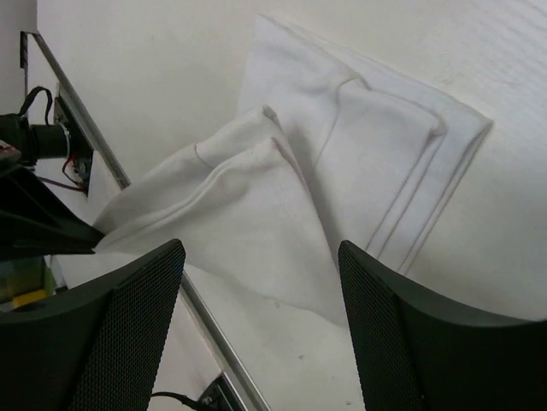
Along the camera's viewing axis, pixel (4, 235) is 8.0 inches out.
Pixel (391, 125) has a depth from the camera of 8.3 inches.
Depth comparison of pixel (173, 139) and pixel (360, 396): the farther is pixel (173, 139).
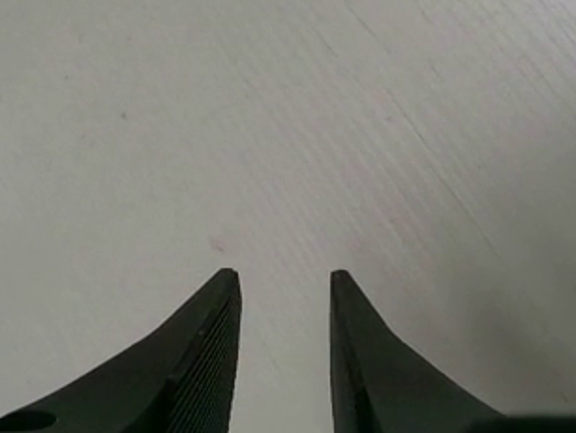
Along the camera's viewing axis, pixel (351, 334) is 4.3 inches out.
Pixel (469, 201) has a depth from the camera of 9.1 inches.
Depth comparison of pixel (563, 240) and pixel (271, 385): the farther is pixel (271, 385).
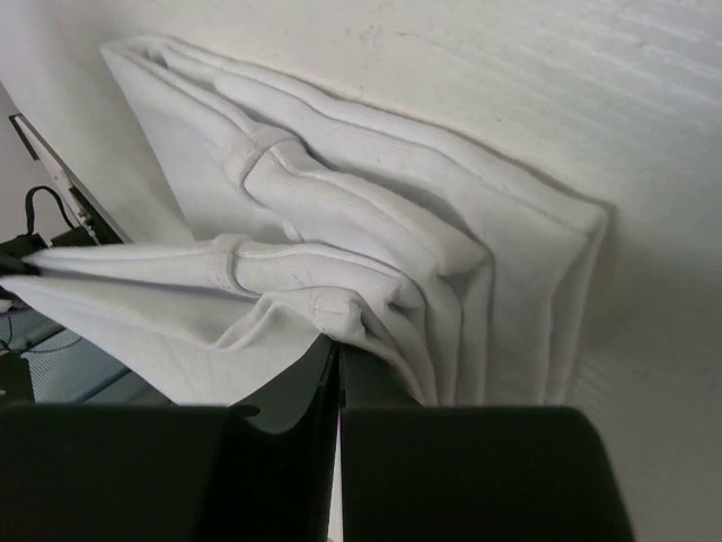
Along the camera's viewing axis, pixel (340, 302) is 4.7 inches out.
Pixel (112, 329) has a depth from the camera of 6.8 inches.
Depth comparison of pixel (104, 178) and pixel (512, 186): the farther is pixel (104, 178).
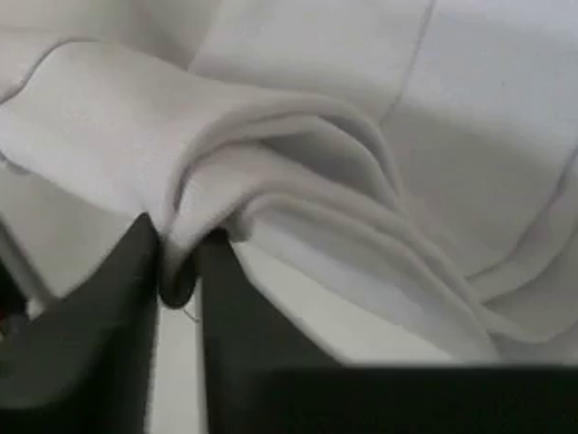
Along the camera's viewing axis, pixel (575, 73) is 8.6 inches out.
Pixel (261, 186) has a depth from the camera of 5.5 inches.
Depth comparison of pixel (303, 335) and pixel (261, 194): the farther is pixel (261, 194).
